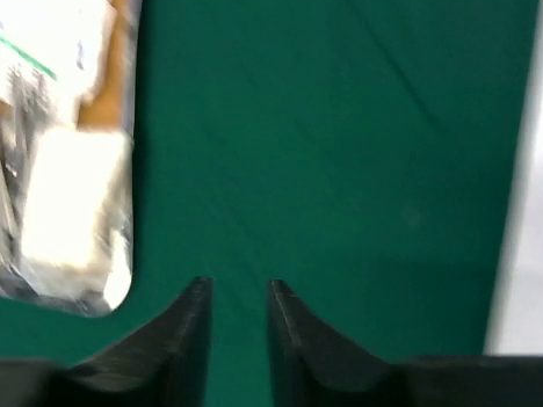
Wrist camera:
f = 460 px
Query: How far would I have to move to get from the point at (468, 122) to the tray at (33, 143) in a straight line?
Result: 28.6 cm
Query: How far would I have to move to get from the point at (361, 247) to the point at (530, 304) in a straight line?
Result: 8.9 cm
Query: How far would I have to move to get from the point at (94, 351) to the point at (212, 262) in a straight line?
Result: 12.3 cm
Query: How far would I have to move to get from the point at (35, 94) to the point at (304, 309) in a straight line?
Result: 29.4 cm
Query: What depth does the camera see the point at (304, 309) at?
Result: 11.1 cm
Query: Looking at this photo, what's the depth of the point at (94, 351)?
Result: 32.6 cm
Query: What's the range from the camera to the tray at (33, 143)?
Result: 32.2 cm
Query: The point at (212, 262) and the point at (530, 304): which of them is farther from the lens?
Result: the point at (212, 262)
